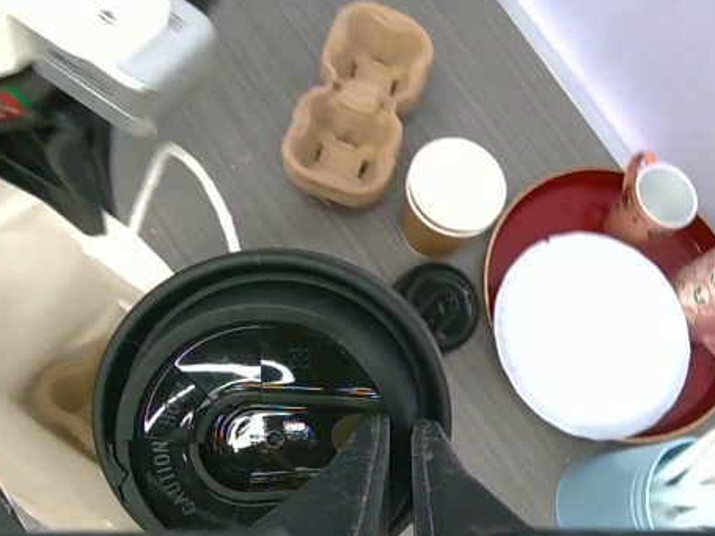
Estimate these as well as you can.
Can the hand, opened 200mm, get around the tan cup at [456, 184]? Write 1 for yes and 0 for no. 1
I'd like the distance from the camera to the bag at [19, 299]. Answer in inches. approximately 14.8in
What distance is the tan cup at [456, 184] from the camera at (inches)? approximately 21.4in
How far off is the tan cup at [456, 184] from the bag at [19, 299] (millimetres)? approximately 347mm
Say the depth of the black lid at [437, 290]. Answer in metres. approximately 0.578m
